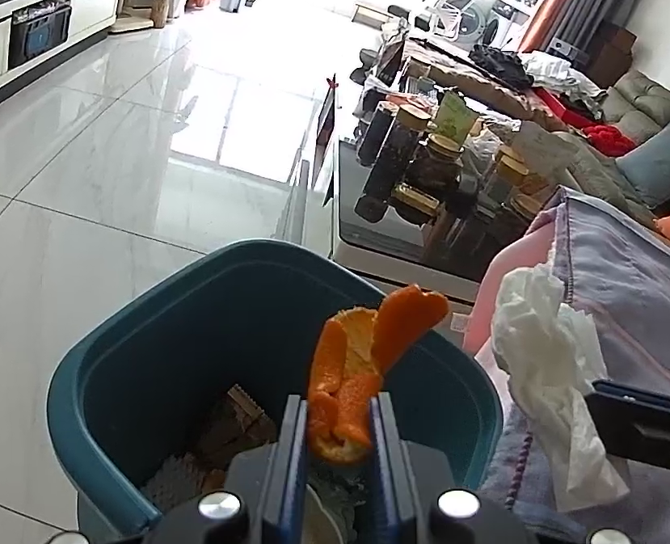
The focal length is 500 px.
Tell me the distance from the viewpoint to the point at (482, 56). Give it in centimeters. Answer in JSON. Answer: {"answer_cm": 255.2}
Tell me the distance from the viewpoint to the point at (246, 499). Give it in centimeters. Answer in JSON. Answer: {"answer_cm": 8.2}
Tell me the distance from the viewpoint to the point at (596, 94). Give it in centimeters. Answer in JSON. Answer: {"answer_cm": 255.0}
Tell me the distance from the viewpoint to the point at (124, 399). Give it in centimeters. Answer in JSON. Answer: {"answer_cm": 22.7}
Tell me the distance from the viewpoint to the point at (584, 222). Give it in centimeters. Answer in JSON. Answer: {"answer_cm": 37.5}
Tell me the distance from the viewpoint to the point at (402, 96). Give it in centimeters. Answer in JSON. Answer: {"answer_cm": 128.9}
